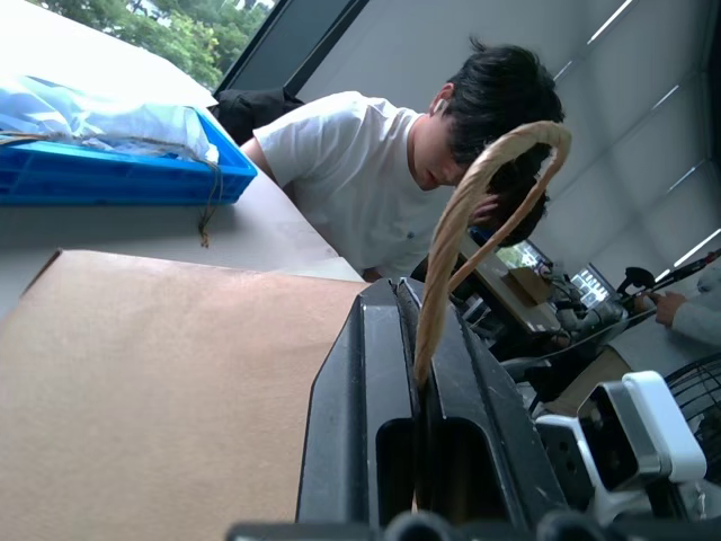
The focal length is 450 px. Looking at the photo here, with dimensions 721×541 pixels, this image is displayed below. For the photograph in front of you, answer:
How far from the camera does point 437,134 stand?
79.0cm

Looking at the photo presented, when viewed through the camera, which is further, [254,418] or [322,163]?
[322,163]

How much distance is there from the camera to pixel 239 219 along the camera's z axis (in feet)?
1.86

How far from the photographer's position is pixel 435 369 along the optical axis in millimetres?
65

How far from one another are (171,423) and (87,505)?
1.18 inches

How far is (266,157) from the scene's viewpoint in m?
0.83

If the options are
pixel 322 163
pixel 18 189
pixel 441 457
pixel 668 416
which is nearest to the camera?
pixel 441 457

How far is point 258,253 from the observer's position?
535 millimetres

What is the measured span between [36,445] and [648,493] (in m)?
0.25

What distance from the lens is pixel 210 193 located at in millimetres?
509

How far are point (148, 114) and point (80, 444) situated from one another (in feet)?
1.18

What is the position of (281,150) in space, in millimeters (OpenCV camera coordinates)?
(-150, -230, 835)

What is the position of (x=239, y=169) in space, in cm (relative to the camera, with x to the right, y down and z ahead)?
(-14.6, -12.4, 53.3)

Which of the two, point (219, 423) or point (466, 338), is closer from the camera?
point (466, 338)

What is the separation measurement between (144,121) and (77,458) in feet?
1.17

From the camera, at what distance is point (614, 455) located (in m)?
0.21

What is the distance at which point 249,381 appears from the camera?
15.5 cm
